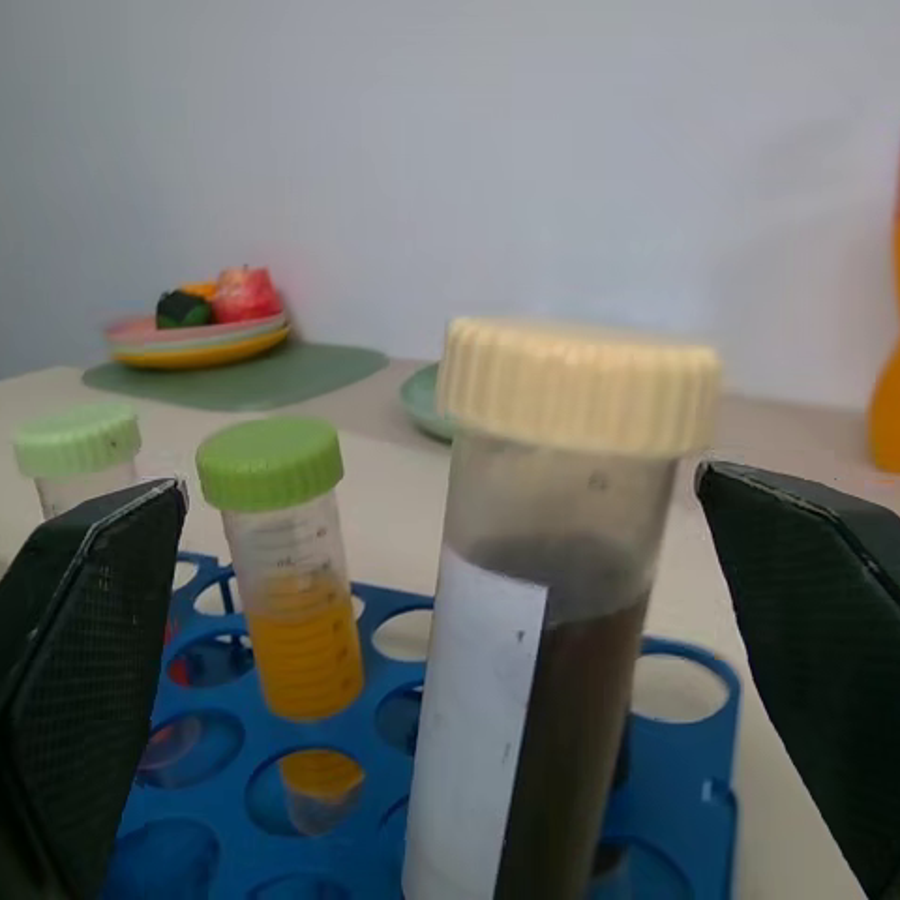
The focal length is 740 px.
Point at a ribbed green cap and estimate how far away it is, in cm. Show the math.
Position in the image: (269, 464)
Edges: (198, 476), (339, 453)
Span in the image = √((339 − 198)² + (476 − 453)²) = 143 px
Physical span ≈ 3.3 cm
Distance = focal length × physical span / span in the image = 740 × 3.3 / 143 = 17.1 cm
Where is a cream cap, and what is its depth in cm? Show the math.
Position in the image: (561, 385)
Edges: (441, 371), (715, 404)
Span in the image = √((715 − 441)² + (404 − 371)²) = 276 px
Physical span ≈ 3.4 cm
Distance = focal length × physical span / span in the image = 740 × 3.4 / 276 = 9.1 cm
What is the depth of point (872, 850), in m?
0.066
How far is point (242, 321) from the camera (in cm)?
74.6
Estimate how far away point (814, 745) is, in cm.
7.5
